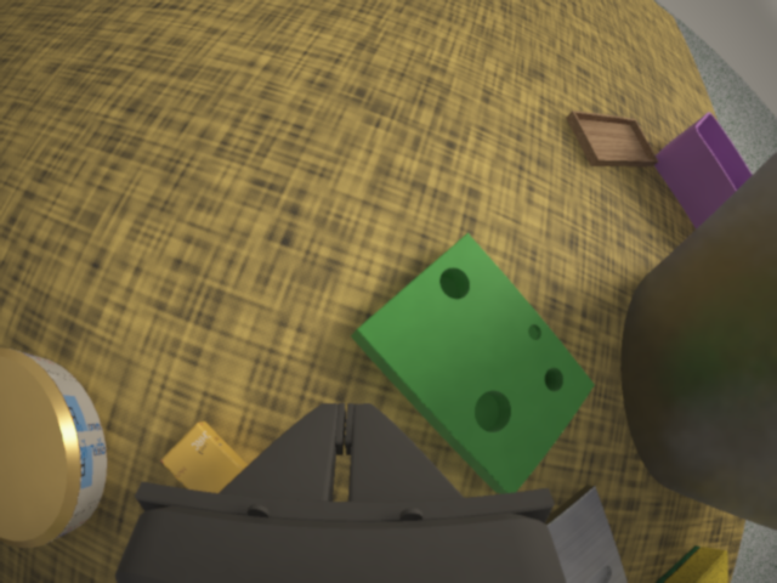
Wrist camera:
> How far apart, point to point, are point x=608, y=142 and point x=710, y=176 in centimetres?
9.7
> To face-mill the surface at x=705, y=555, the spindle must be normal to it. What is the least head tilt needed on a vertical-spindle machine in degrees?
90
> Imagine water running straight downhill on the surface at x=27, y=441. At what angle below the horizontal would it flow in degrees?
0
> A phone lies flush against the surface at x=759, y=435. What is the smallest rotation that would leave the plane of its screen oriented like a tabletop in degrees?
78
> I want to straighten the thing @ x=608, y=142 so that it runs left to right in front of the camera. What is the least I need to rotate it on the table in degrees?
16
